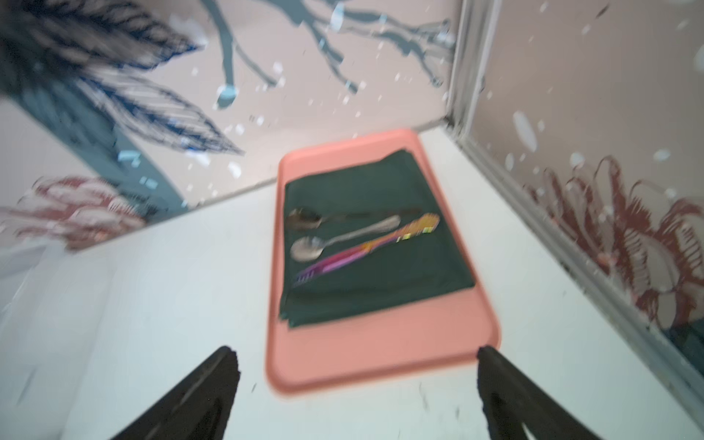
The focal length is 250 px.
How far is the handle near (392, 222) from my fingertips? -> Around 11.4 inches
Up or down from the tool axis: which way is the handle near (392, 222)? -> Down
